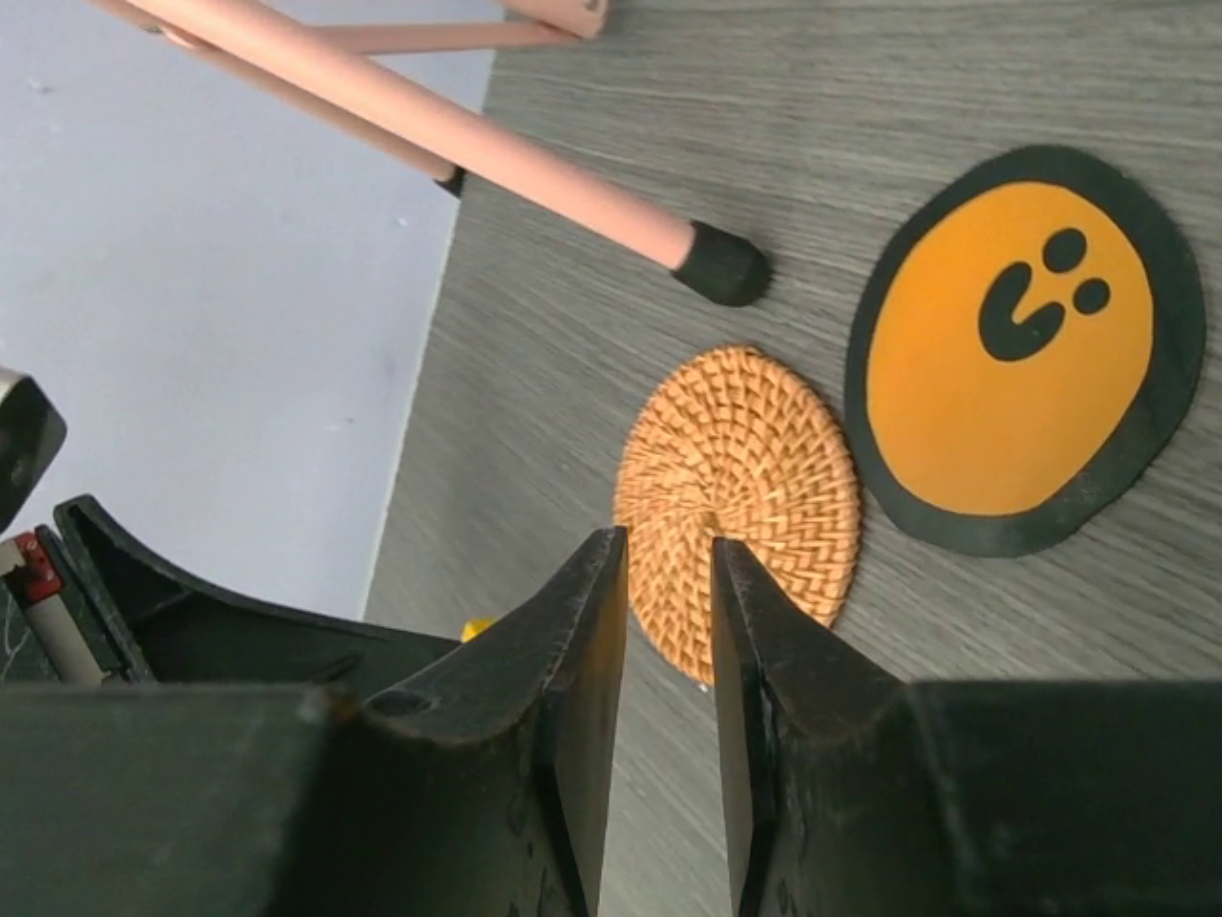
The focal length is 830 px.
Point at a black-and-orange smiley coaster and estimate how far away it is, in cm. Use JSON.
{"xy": [1030, 325], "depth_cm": 18.0}
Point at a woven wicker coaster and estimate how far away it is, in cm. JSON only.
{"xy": [737, 467], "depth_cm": 24.0}
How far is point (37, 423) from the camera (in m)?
0.256
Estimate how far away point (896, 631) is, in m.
0.203
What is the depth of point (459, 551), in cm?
37.4
